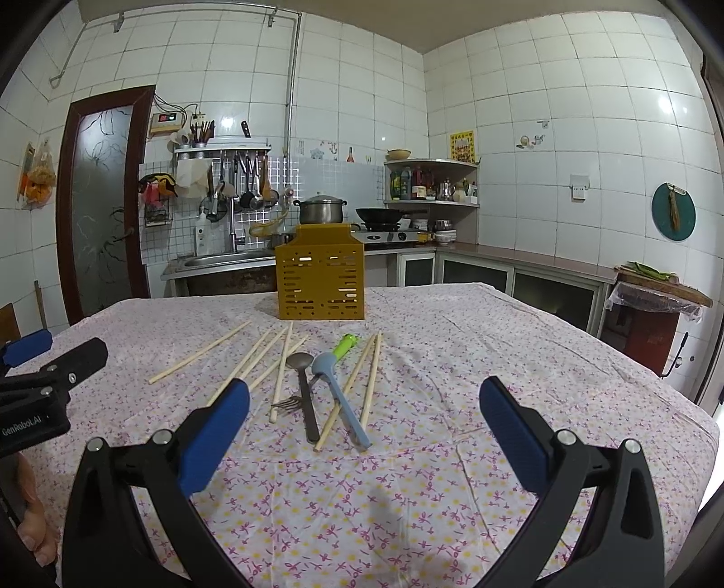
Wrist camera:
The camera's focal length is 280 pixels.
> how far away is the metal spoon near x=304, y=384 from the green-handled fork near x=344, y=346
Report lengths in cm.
9.3 cm or so.
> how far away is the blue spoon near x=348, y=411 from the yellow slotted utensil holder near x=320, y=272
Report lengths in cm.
28.2 cm or so.
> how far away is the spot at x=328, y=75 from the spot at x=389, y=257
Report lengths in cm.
148.5 cm or so.
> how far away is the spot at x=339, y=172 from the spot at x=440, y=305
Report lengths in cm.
162.3 cm or so.
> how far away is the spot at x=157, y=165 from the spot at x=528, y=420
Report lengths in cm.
183.7 cm or so.
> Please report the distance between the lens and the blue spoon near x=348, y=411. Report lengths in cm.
It's 23.2 cm away.
